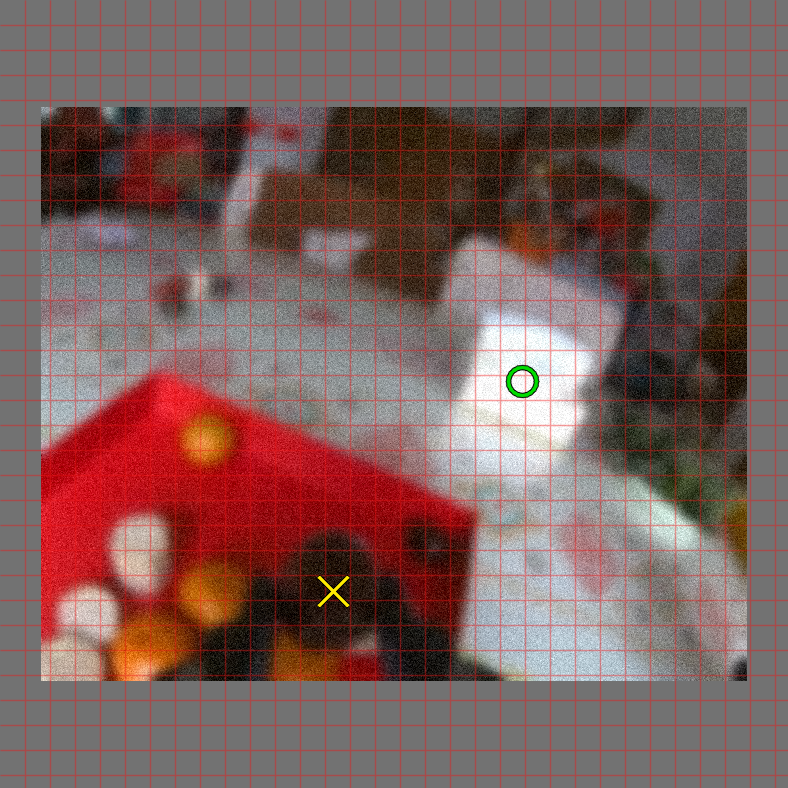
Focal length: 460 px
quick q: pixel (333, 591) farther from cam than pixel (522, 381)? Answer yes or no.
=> no
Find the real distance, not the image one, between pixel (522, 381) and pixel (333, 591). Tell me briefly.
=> Roughly 1.3 ft.
